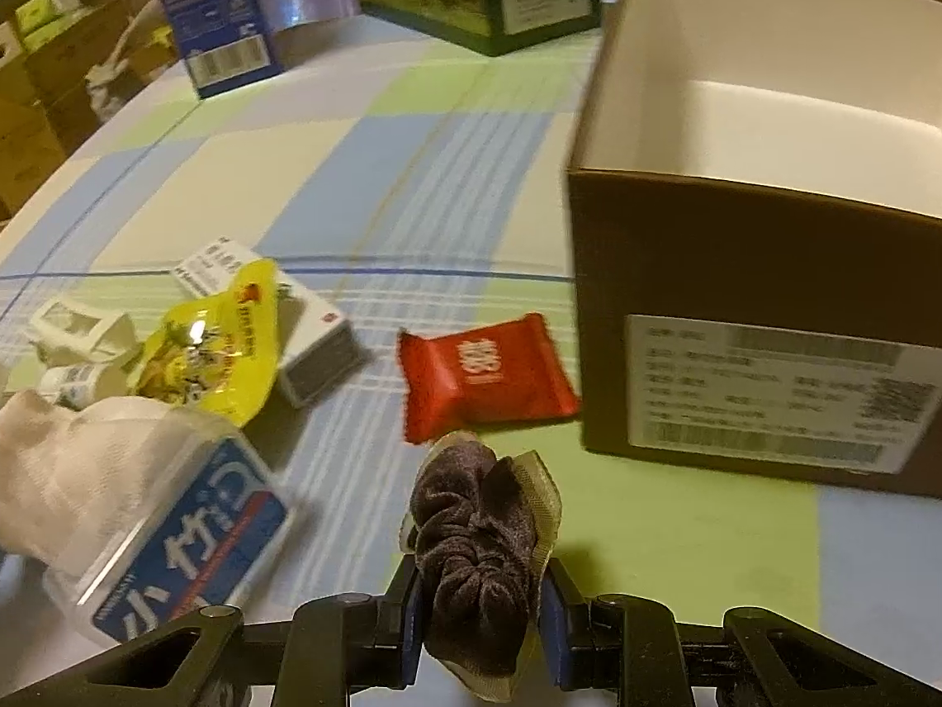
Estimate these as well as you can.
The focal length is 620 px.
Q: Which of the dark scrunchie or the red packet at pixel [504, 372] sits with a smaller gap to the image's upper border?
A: the red packet
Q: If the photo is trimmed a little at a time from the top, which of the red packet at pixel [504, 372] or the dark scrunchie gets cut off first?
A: the red packet
